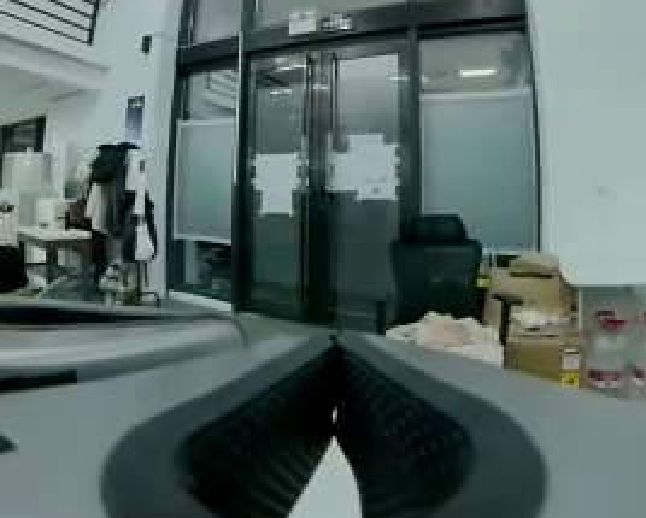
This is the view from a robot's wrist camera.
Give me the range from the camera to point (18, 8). 8.8 feet
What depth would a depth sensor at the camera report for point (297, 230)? 10.4 feet
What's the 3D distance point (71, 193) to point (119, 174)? 3.3 feet
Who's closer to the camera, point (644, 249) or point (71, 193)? point (644, 249)
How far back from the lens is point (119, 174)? 10.4 feet
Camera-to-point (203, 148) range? 11.4 feet
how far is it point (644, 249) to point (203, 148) 12.5 feet
